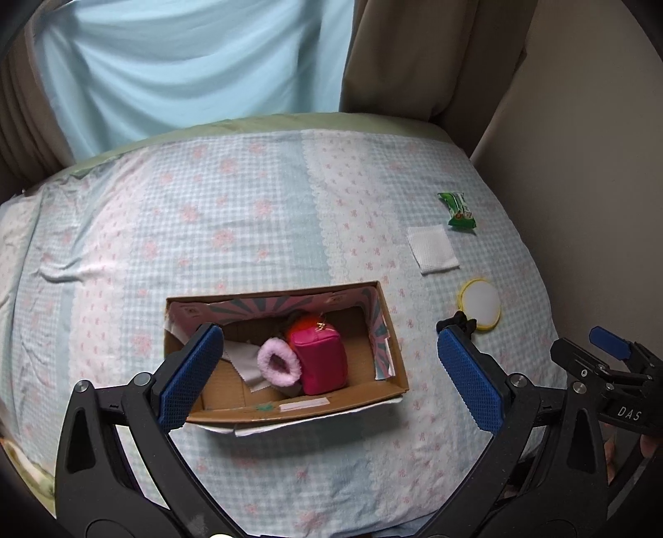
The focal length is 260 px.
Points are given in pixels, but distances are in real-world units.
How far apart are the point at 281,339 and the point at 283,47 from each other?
91.7 cm

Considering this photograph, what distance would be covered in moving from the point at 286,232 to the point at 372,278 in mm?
191

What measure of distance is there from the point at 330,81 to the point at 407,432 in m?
1.092

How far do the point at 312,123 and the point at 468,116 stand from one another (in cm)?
59.2

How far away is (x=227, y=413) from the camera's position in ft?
0.906

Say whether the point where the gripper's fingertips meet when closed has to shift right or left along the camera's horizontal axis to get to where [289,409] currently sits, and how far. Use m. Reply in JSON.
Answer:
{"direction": "left", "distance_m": 0.056}

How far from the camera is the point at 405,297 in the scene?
46.6cm

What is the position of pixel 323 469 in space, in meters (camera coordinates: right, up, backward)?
(-0.014, -0.341, -0.294)

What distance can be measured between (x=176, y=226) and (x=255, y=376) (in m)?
0.355

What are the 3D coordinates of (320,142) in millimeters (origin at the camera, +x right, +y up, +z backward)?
(-30, 298, -644)

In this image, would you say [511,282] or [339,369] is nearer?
[339,369]

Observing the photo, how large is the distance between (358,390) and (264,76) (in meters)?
1.006

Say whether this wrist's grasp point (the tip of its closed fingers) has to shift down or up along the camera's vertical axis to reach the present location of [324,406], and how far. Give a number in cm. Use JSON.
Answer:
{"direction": "down", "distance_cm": 16.1}

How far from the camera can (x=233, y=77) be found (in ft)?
2.390

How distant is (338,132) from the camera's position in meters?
0.671

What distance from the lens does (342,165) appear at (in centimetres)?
61.2

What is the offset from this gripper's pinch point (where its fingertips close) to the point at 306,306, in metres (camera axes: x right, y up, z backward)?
(-0.038, -0.048, -0.254)

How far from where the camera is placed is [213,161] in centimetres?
57.5

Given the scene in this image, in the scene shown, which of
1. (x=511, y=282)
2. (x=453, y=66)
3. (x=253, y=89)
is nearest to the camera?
(x=511, y=282)

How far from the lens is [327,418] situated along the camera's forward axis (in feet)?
1.126

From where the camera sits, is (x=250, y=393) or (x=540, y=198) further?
(x=540, y=198)

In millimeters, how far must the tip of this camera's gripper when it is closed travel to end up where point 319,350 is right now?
218

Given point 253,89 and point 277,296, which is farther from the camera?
point 253,89

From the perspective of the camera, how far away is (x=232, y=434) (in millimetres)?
307

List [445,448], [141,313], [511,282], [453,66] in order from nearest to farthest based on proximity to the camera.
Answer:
[445,448] < [141,313] < [511,282] < [453,66]

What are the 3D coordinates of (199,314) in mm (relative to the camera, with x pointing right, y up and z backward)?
(-209, -97, -356)

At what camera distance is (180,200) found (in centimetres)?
51.1
